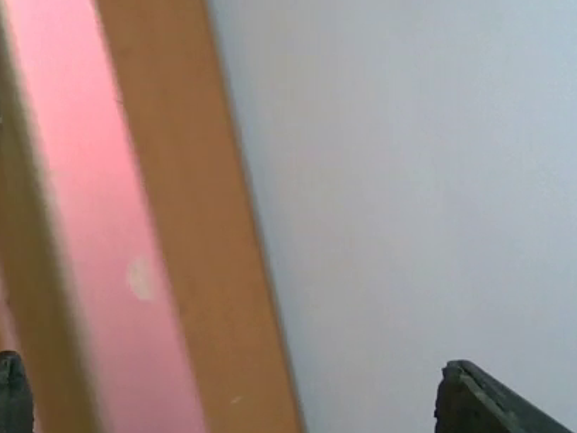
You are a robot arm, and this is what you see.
the spot at pixel column 395, row 197 depth value	76.1 cm
the spot at pixel column 526, row 379 depth value	69.0 cm
the spot at pixel column 176, row 88 depth value	76.8 cm
the spot at pixel column 173, row 88 depth value	76.2 cm
the spot at pixel column 457, row 218 depth value	72.0 cm
the spot at pixel column 559, row 217 depth value	65.8 cm
depth reading for the spot at pixel column 573, row 367	66.3 cm
